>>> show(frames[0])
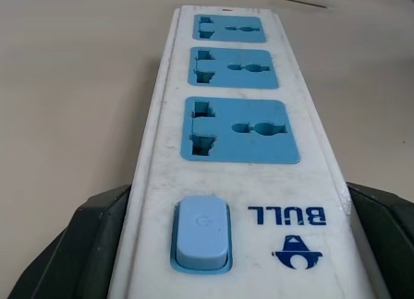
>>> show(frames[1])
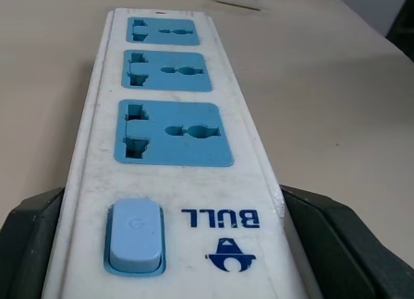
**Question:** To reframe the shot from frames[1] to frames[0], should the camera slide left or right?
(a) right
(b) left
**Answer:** b

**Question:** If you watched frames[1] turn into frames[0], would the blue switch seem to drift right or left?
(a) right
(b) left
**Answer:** a

